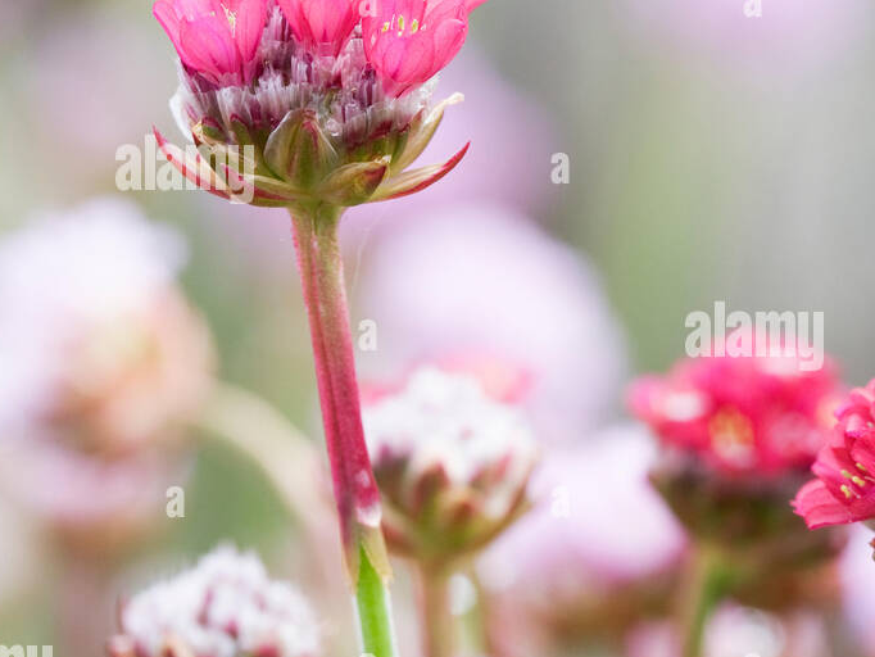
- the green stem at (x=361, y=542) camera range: 12.5 centimeters
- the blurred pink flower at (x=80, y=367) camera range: 18.5 centimeters
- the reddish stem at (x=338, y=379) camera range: 12.7 centimeters
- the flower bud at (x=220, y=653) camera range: 13.8 centimeters
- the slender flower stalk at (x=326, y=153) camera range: 12.6 centimeters
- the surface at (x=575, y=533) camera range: 17.7 centimeters
